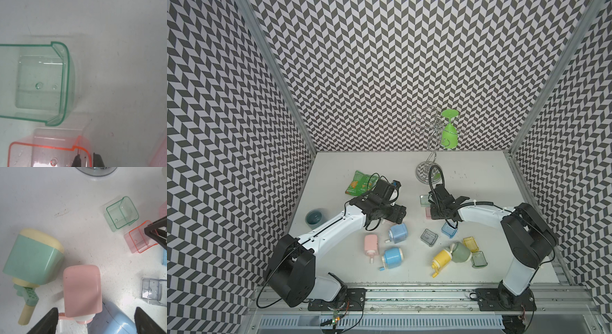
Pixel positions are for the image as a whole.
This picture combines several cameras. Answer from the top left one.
### what in-plane offset gets the end effector aligned with the green tray at <27, 82> in the wrist cam view
Measure in cm.
5.6 cm left, 4.4 cm up

### What about the pink tray at <32, 157>, within 10 cm of the jaw tips? (yes/no)
Yes

### Give the along-axis distance from the fingertip plane to the green tray at <27, 82>. Measure in cm.
About 4.7 cm

